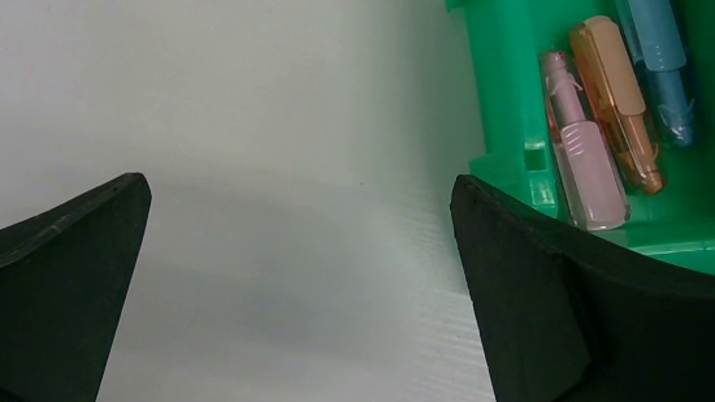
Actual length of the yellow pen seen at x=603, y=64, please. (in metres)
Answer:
about 0.083 metres
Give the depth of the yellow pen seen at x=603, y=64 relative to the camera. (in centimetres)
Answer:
about 23.1 centimetres
